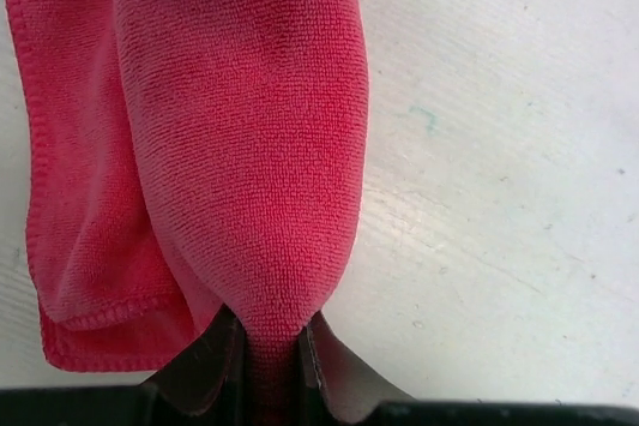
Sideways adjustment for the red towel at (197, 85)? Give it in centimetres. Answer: left 2.0 centimetres
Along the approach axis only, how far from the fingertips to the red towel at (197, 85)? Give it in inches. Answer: approx. 1.3 inches
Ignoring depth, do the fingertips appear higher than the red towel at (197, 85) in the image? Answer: no
